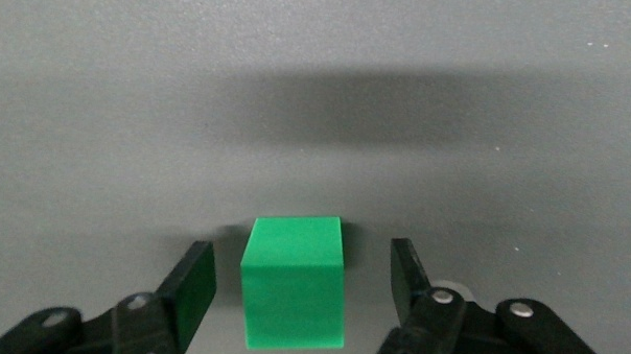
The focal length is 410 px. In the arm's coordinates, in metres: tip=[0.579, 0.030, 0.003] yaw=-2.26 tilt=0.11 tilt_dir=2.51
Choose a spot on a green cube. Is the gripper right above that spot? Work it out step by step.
Green cube: at (294, 282)
Where the gripper would land: (303, 274)
Gap right in the image ≈ -0.001 m
Gap up in the image ≈ 0.014 m
Image right, in the arm's axes = (cos(yaw), sin(yaw)) = (cos(-2.26), sin(-2.26)) = (-0.636, -0.772)
Image up, in the arm's axes = (-sin(yaw), cos(yaw)) = (0.772, -0.636)
Move = gap right × image right + gap up × image up = -0.001 × (-0.636, -0.772) + 0.014 × (0.772, -0.636) = (0.011, -0.008) m
New position = tip + move = (0.579, 0.030) + (0.011, -0.008) = (0.590, 0.022) m
Length of the move = √(0.011² + (-0.008)²) = 0.014 m
Lined up (within 0.02 m)? 0.014 < 0.02, so yes
